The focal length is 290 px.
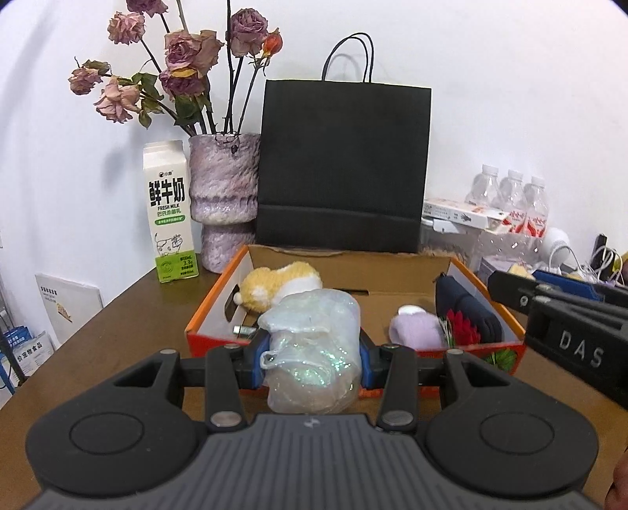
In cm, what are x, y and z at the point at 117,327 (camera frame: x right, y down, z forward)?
(-26.9, 9.0, 33.1)

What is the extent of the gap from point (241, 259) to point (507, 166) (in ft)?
1.735

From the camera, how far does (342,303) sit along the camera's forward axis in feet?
0.445

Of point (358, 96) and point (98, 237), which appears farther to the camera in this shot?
point (98, 237)

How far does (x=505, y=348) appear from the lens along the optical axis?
0.224 metres

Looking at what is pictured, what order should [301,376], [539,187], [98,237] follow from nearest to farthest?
[301,376], [539,187], [98,237]

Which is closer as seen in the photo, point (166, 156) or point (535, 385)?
point (535, 385)

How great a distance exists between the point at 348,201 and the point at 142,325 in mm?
348

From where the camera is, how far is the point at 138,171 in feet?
1.861

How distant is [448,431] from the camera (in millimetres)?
51

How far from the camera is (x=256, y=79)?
0.473 m

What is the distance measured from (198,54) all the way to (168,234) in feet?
0.928

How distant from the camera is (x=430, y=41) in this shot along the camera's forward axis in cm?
40.1

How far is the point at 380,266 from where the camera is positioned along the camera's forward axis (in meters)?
0.441

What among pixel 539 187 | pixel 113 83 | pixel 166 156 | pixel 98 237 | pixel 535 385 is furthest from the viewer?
pixel 98 237

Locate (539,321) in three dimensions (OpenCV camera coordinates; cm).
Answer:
(8.6, 2.3, 8.5)

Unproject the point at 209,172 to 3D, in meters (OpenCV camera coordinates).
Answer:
(-0.161, -0.139, 0.423)

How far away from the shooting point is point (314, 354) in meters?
0.110

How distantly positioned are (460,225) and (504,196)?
0.546ft

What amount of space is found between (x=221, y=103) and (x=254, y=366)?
1.808 feet

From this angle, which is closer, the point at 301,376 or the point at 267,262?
the point at 301,376

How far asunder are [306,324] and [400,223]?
34.6 centimetres

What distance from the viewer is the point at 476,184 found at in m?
0.488
